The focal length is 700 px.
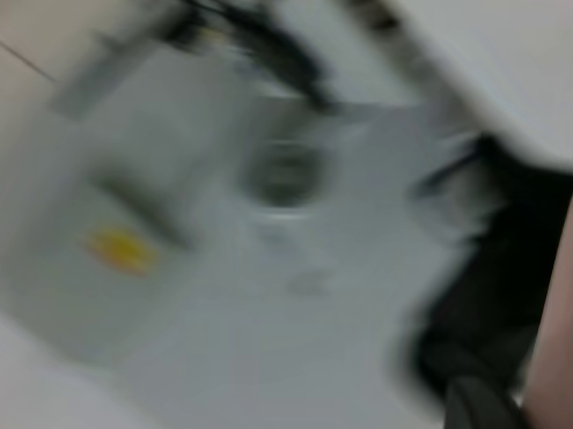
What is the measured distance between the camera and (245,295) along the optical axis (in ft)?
9.806

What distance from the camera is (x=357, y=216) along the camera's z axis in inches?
114.65

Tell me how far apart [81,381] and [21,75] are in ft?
6.809

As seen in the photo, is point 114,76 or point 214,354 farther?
point 214,354

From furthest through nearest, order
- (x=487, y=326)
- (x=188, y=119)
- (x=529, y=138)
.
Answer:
(x=188, y=119) → (x=487, y=326) → (x=529, y=138)

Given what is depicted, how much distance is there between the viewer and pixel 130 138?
2.825 m

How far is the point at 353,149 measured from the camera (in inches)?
106.90

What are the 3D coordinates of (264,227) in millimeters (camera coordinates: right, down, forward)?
(-93, 54, 2977)

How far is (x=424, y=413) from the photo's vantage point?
9.754 ft

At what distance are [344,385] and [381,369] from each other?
0.562 ft

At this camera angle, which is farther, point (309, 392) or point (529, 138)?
point (309, 392)

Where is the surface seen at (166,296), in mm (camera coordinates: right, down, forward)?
(-520, 355, 3009)

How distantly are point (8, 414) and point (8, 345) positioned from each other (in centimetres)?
26.0

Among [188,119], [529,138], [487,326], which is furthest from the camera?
[188,119]

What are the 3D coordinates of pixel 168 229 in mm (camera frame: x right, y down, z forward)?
(-504, 64, 2983)

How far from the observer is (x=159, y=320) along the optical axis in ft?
9.889

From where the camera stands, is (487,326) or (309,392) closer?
(487,326)

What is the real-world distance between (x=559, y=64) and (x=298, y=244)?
2.422 m

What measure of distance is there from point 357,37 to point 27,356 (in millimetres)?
1964

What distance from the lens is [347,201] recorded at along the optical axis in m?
2.902

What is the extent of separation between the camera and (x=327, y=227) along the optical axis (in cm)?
293.1

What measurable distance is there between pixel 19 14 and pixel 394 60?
75.5cm

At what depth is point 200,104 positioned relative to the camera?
9.290 ft
